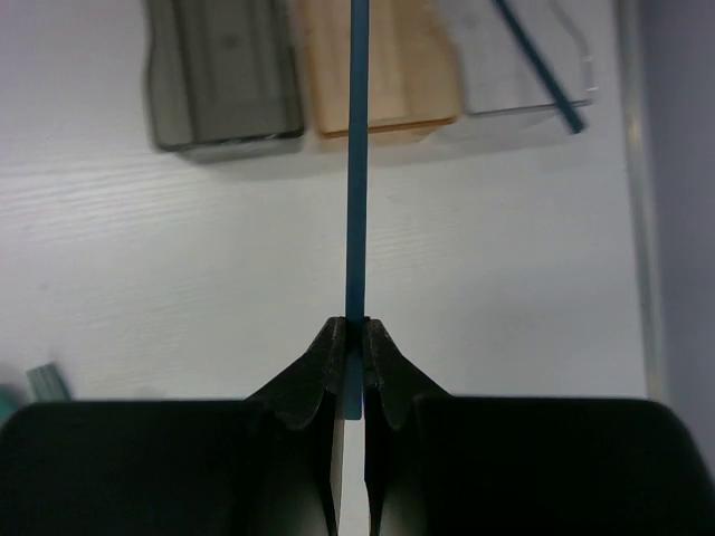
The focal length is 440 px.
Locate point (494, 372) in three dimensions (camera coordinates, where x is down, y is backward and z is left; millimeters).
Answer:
(77, -320, -103)

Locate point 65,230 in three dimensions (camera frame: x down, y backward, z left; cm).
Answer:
(-2.3, -27.9, 18.5)

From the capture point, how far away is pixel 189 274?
0.290 meters

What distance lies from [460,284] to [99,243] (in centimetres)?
24.4

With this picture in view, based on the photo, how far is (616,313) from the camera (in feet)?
1.076

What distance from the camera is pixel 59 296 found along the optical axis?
0.924ft

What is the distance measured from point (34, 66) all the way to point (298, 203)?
184mm

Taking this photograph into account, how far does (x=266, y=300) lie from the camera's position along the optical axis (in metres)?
0.297

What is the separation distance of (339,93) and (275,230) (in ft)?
0.333

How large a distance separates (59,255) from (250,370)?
0.471 feet

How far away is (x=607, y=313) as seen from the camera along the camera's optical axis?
0.327m

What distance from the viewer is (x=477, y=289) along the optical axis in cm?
31.4

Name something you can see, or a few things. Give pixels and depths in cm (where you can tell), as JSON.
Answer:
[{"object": "clear bin", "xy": [492, 89]}, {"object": "blue-grey chopstick", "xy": [356, 168]}, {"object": "dark bin", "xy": [223, 78], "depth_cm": 28.5}, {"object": "orange bin", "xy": [408, 67], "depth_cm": 29.8}]

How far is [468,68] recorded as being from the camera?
0.303m

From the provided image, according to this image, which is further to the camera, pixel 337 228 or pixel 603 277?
pixel 603 277

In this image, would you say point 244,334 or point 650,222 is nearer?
point 244,334

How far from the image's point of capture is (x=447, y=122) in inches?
9.47

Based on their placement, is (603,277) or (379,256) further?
(603,277)
